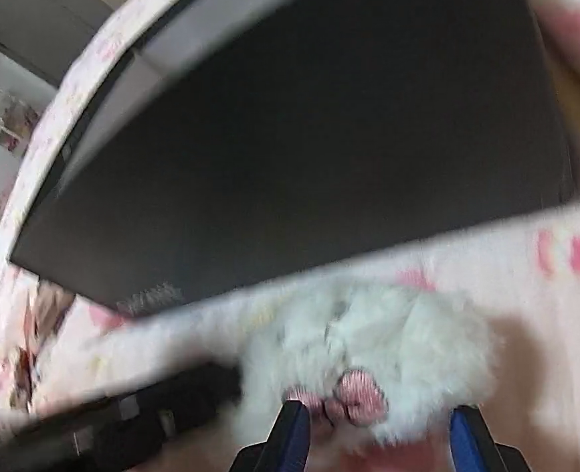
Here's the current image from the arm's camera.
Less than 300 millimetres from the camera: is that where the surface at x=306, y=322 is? Yes.
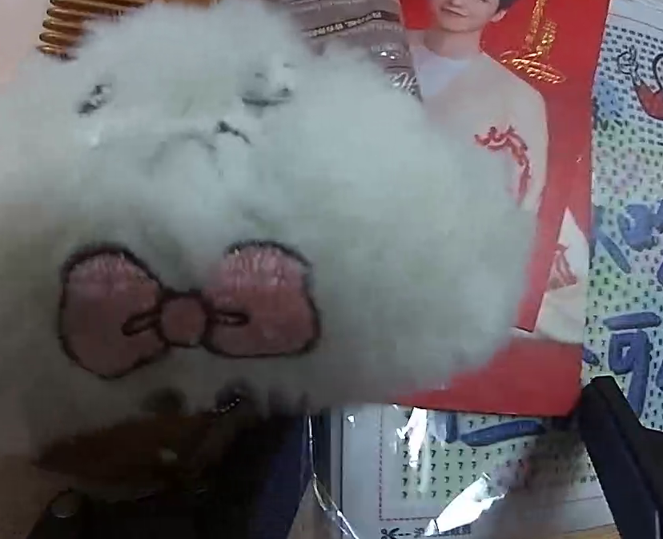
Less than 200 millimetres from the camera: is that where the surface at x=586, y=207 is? Yes.
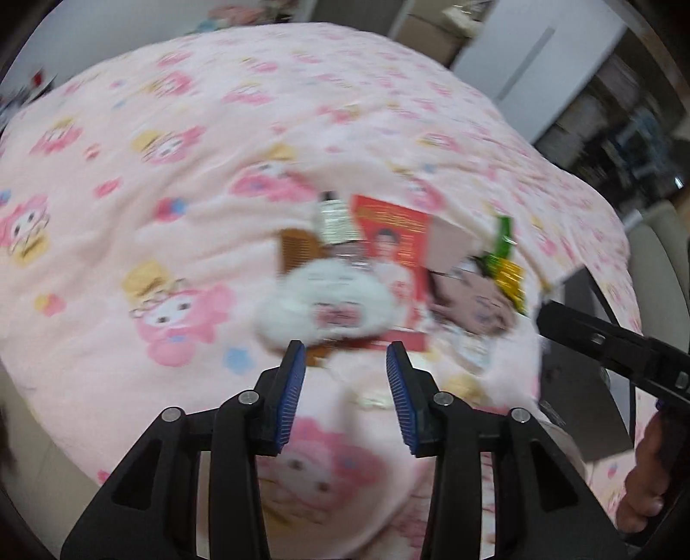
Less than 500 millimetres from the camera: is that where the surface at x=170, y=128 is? Yes.
